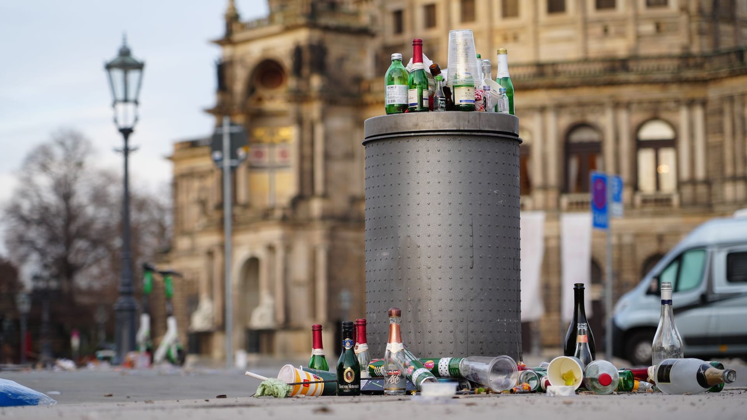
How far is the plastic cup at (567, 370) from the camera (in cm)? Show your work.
Edge pixels: (547, 371), (583, 371)
Physical size ~ 24.7 cm
Size in the image = 583 - 547 = 36 px
Focal length ~ 1470 px
Depth = focal length * physical size / size in the image = 1470 * 24.7 / 36 = 1008.6 cm
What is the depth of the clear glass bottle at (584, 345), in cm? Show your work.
Edge pixels: (578, 323), (585, 366)
Physical size ~ 31.4 cm
Size in the image = sqrt((585 - 578)**2 + (366 - 323)**2) = 44 px
Depth = focal length * physical size / size in the image = 1470 * 31.4 / 44 = 1049.0 cm
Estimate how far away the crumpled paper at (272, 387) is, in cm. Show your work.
Edge pixels: (256, 388), (291, 389)
Physical size ~ 22.8 cm
Size in the image = sqrt((291 - 256)**2 + (389 - 388)**2) = 35 px
Depth = focal length * physical size / size in the image = 1470 * 22.8 / 35 = 957.6 cm
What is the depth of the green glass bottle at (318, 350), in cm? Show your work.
Edge pixels: (321, 324), (318, 369)
Physical size ~ 32.0 cm
Size in the image = sqrt((321 - 318)**2 + (369 - 324)**2) = 45 px
Depth = focal length * physical size / size in the image = 1470 * 32.0 / 45 = 1045.3 cm
